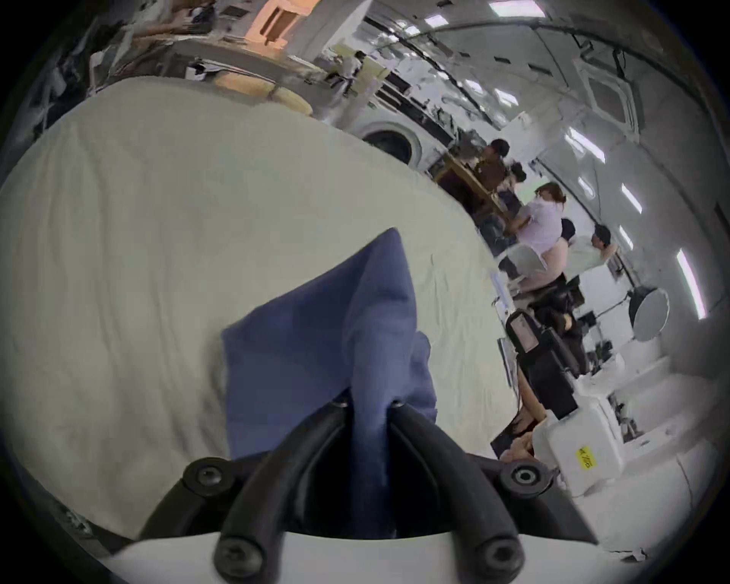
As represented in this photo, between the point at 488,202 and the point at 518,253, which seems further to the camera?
the point at 488,202

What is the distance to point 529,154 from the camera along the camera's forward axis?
4280 millimetres

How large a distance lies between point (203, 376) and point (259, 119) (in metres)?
0.659

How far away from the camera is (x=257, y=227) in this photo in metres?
0.285

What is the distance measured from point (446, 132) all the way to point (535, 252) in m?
0.941

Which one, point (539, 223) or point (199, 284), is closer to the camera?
point (199, 284)

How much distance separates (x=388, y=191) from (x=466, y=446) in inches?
27.13

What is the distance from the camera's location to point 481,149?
1763 mm

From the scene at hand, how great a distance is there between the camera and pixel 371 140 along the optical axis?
1084 millimetres

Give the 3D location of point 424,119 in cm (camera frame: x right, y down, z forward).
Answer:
(33.3, -98.6, 94.8)

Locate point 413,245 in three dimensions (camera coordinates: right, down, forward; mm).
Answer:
(120, -120, 527)

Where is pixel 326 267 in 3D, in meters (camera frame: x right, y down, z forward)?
(-0.059, -0.038, 0.328)

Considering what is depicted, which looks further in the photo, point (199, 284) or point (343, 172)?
point (343, 172)

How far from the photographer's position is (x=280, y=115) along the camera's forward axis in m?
0.531

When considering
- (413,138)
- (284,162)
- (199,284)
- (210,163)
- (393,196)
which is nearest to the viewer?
(199,284)

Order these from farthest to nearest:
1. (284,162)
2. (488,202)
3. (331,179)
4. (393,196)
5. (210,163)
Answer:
(488,202) → (393,196) → (331,179) → (284,162) → (210,163)

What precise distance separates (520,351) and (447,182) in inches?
87.50

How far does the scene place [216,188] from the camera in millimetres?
266

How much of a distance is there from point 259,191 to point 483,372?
61.9 cm

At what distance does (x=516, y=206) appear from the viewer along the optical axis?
1.761 metres

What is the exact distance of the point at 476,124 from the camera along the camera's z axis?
5.402m

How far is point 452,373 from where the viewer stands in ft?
1.273

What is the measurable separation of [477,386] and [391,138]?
51.58 inches
